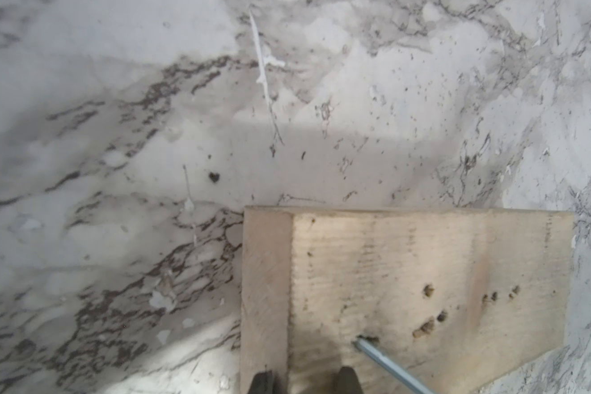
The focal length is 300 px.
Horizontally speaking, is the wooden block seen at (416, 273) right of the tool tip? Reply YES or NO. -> YES
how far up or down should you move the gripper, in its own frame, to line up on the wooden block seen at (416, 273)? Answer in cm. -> The up/down offset of the wooden block seen at (416, 273) from the tool axis, in the gripper's own frame, is 2.8 cm up.
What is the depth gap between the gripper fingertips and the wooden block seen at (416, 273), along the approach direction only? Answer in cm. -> Only counting the approach direction, the wooden block seen at (416, 273) is forward of the fingertip plane by 1.6 cm.
